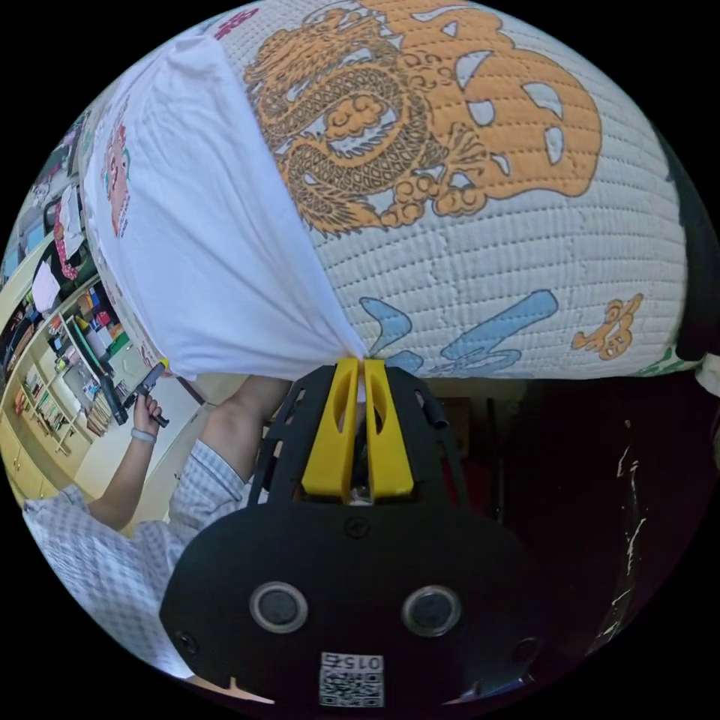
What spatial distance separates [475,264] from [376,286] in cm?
4.6

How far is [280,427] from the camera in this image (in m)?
0.078

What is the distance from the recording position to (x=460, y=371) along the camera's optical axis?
0.115 m

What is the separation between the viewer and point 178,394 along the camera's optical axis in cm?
223.8

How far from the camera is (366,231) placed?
0.269ft

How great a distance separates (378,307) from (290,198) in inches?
2.79

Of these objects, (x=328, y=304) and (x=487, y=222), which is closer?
(x=487, y=222)

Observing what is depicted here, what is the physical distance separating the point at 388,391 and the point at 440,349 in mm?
39

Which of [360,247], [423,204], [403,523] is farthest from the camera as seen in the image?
[360,247]

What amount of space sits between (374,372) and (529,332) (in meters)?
0.081

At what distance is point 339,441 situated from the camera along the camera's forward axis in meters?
0.074

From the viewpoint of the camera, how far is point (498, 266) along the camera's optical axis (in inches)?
2.79

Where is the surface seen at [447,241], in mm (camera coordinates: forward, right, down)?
(73, 36, -50)

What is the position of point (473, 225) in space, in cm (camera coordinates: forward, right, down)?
(6.5, 4.5, -5.4)

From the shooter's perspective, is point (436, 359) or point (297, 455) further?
point (436, 359)

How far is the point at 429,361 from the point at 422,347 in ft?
0.035

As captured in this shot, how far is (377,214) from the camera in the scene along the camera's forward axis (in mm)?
75

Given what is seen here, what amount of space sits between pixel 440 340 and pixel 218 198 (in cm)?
15.6

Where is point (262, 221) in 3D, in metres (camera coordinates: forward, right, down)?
(0.093, -0.052, -0.078)

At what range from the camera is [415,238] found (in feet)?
0.253

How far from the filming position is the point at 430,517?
4.5 cm

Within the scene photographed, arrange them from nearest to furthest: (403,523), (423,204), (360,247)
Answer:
(403,523) < (423,204) < (360,247)
